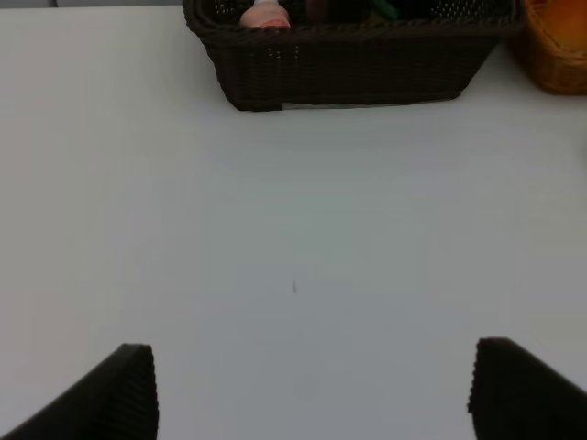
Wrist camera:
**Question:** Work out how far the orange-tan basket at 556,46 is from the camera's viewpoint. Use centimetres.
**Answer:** 55.4

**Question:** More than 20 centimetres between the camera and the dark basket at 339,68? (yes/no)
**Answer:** Yes.

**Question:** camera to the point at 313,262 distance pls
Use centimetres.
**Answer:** 45.8

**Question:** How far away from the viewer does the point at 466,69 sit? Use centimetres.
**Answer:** 53.1

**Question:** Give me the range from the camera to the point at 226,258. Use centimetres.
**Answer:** 45.4

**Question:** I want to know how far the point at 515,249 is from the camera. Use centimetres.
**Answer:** 48.1

